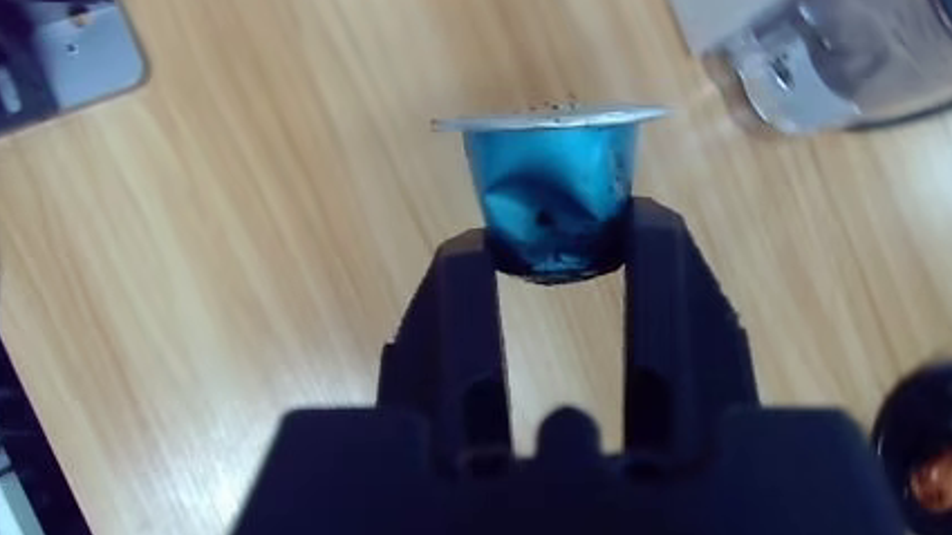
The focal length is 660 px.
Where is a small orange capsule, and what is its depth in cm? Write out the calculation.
Location: (946, 477)
Opposite edges: (947, 451), (947, 513)
Apparent size = 513 - 451 = 62 px
True size ≈ 3.4 cm
Depth = focal length · true size / apparent size = 660 · 3.4 / 62 = 36.2 cm
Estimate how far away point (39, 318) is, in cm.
31.3
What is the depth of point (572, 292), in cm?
36.7
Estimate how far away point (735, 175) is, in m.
0.39
